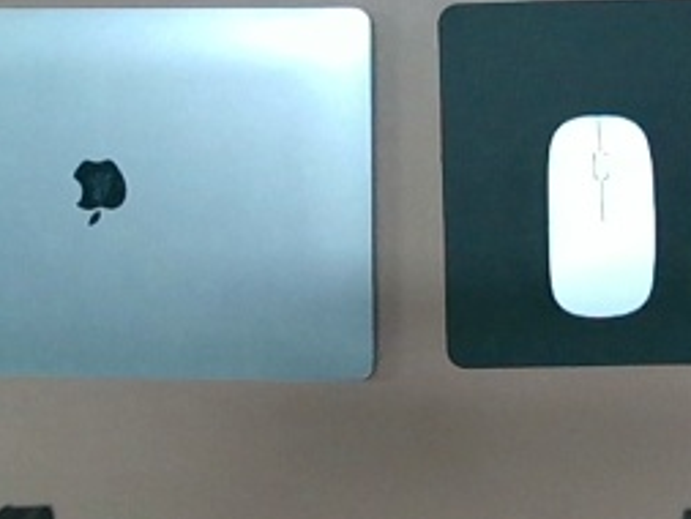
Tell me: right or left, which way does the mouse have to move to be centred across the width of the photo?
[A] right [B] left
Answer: B
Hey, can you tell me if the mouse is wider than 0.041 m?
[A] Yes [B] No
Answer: A
